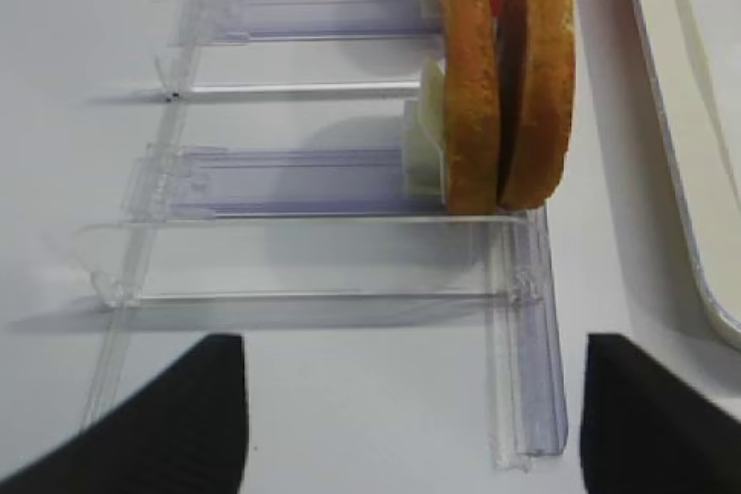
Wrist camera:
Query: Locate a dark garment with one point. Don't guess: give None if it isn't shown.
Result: None
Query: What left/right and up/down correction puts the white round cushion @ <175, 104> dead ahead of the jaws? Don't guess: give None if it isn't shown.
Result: None
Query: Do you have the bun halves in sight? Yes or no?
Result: Yes.
